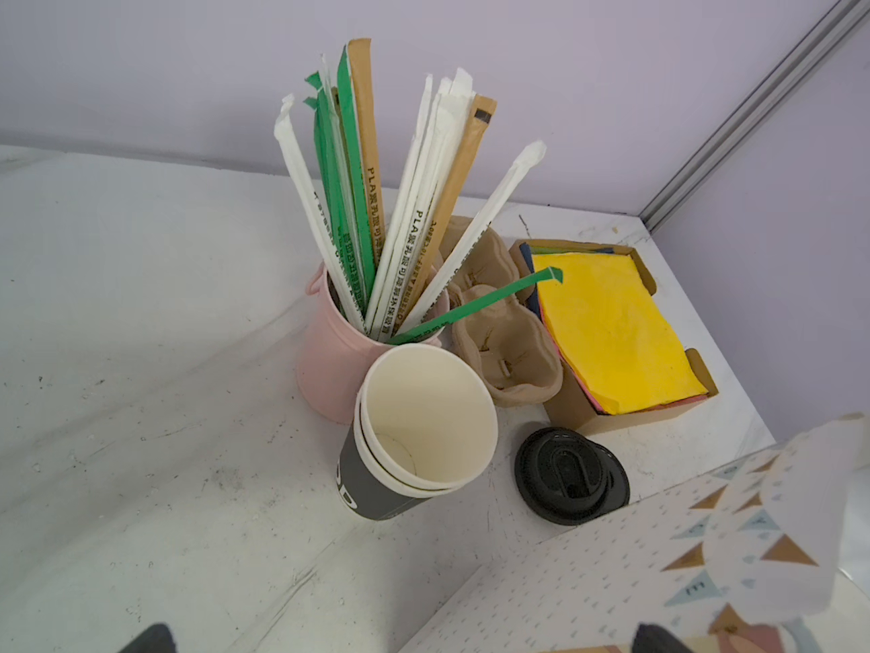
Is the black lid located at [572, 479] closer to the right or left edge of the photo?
right
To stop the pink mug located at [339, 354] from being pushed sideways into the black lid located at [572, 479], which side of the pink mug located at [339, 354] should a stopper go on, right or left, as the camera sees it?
right
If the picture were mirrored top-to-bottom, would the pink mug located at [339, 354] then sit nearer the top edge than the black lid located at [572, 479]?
no
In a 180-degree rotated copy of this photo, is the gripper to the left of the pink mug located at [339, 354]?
yes
